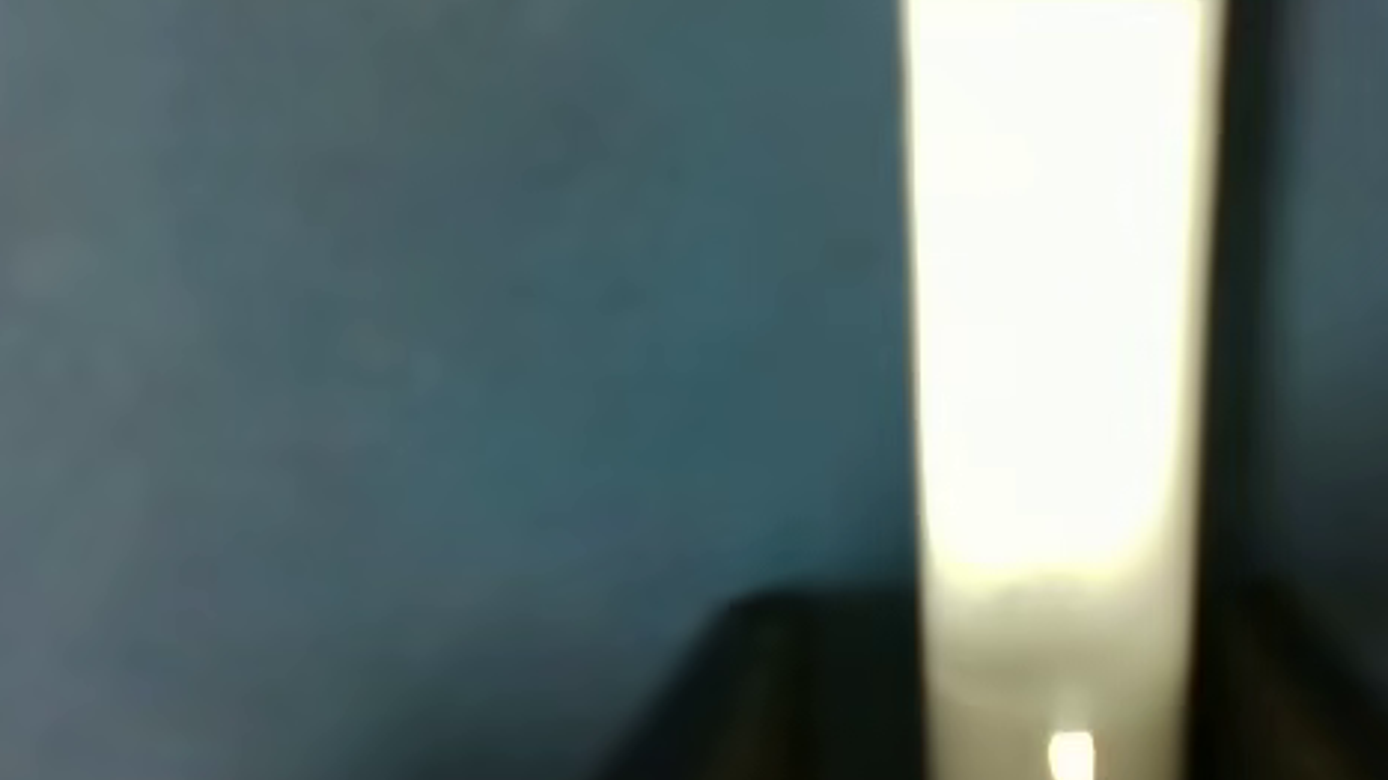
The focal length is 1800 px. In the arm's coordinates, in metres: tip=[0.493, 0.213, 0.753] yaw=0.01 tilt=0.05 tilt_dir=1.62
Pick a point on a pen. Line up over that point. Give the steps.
Pen: at (1055, 248)
Going straight down, the gripper lands at: (986, 728)
Gap right in the image ≈ 0.003 m
Gap up in the image ≈ 0.041 m
Image right, in the arm's axes = (cos(yaw), sin(yaw)) = (cos(0.01), sin(0.01)) = (1.000, 0.010)
Image up, in the arm's axes = (-sin(yaw), cos(yaw)) = (-0.010, 1.000)
Move = gap right * image right + gap up * image up = 0.003 * (1.000, 0.010) + 0.041 * (-0.010, 1.000) = (0.003, 0.041) m
New position = tip + move = (0.493, 0.213) + (0.003, 0.041) = (0.496, 0.254) m
Distance to move = sqrt(0.003^2 + 0.041^2) = 0.041 m
Already lined up (within 0.02 m)? 0.041 >= 0.02, so no
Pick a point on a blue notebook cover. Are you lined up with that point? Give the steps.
Blue notebook cover: at (418, 159)
Going straight down, the gripper lands at: (986, 728)
Gap right in the image ≈ -0.033 m
Gap up in the image ≈ 0.041 m
Image right, in the arm's axes = (cos(yaw), sin(yaw)) = (cos(0.01), sin(0.01)) = (1.000, 0.010)
Image up, in the arm's axes = (-sin(yaw), cos(yaw)) = (-0.010, 1.000)
Move = gap right * image right + gap up * image up = -0.033 * (1.000, 0.010) + 0.041 * (-0.010, 1.000) = (-0.033, 0.041) m
New position = tip + move = (0.493, 0.213) + (-0.033, 0.041) = (0.460, 0.254) m
Distance to move = sqrt((-0.033)^2 + 0.041^2) = 0.053 m
Lined up (within 0.02 m)? 0.053 >= 0.02, so no
